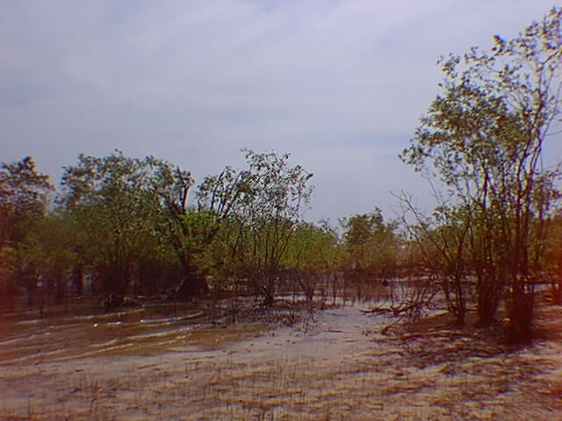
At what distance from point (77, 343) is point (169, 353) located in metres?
3.42

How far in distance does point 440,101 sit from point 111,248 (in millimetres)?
15937

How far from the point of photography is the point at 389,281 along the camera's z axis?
31656 mm

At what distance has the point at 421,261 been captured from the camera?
1878 centimetres

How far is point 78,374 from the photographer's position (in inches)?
344

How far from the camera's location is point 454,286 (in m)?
13.9

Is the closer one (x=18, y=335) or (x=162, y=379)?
(x=162, y=379)

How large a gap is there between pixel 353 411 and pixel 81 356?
275 inches

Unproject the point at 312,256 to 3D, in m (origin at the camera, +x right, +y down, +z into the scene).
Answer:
(1.39, 2.06, 24.89)

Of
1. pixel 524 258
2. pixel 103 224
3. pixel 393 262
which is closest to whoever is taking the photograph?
pixel 524 258

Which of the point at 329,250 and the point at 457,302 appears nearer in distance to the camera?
the point at 457,302

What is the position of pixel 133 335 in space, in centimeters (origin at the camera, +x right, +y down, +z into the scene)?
(-385, 325, 1452)

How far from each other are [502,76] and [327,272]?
1675 centimetres

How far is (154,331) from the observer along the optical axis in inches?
606

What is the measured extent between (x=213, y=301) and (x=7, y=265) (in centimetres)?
786

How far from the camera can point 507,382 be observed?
7.32 metres

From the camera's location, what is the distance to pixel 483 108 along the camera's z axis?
38.3ft

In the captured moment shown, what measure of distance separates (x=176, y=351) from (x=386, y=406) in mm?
6066

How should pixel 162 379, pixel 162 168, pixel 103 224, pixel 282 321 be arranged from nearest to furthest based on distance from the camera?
pixel 162 379 < pixel 282 321 < pixel 103 224 < pixel 162 168

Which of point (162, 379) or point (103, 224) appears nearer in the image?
point (162, 379)

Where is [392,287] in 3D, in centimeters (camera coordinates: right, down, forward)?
(504, 346, 2514)

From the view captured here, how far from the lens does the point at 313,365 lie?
361 inches

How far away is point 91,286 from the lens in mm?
29266
